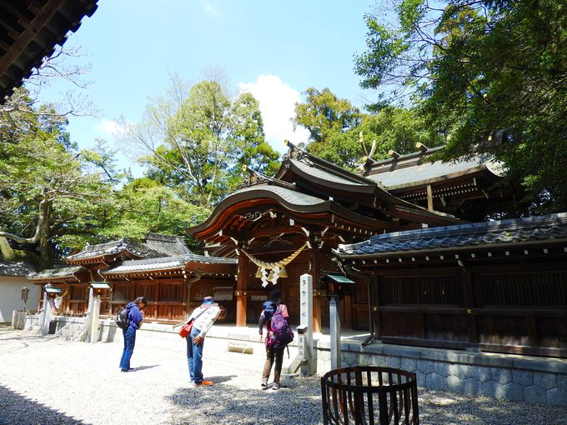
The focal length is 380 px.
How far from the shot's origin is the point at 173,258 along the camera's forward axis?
44.5ft

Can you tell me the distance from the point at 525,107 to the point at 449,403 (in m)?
4.69

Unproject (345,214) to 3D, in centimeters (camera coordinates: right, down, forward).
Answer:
(159, 5, 964)

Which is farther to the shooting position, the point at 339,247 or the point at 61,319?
the point at 61,319

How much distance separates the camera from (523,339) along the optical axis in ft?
21.4

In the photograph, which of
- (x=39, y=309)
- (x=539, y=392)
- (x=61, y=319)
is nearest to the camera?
(x=539, y=392)

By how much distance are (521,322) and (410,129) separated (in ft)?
58.5

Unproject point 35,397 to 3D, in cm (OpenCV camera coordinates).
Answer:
(-425, 318, 643)

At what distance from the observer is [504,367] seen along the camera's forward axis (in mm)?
6156

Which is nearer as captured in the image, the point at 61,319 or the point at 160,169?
the point at 61,319

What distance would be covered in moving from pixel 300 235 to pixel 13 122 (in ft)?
35.1

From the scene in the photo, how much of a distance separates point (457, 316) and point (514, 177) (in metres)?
4.23

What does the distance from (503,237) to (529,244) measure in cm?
42

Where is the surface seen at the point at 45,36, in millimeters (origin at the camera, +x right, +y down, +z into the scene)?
(-2094, -1552, 3307)

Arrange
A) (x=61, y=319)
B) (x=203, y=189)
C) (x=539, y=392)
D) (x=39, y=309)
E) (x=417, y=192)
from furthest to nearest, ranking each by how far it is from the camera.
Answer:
(x=203, y=189) > (x=39, y=309) > (x=61, y=319) > (x=417, y=192) > (x=539, y=392)

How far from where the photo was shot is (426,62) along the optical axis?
21.1 feet

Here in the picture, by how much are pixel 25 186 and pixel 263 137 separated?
16240mm

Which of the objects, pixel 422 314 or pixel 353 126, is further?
pixel 353 126

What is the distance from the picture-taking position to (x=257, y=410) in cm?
558

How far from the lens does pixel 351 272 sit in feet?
27.6

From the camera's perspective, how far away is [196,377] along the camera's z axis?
7.10 metres

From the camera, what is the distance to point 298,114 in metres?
31.1

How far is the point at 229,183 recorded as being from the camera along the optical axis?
26516 millimetres
